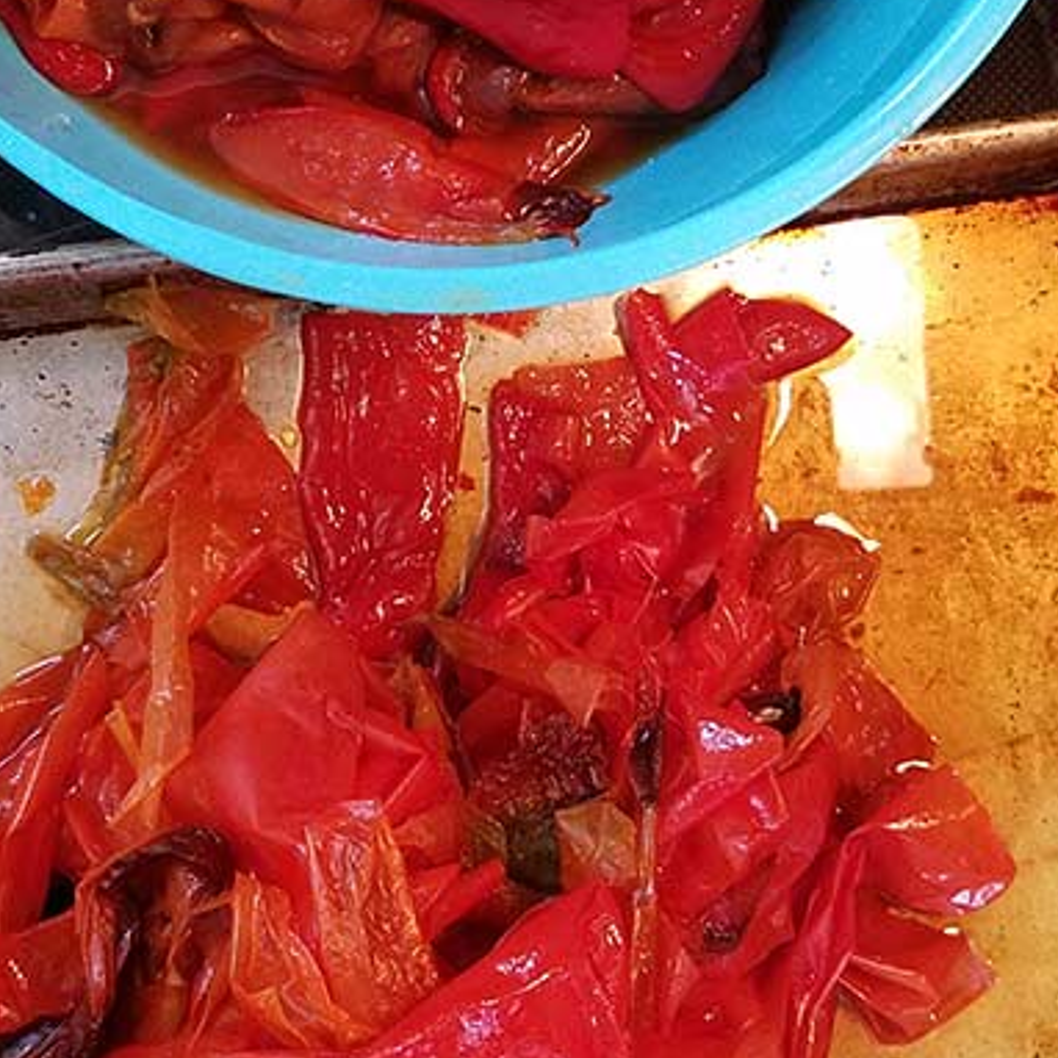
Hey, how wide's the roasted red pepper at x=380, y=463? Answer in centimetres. ~3.7 centimeters
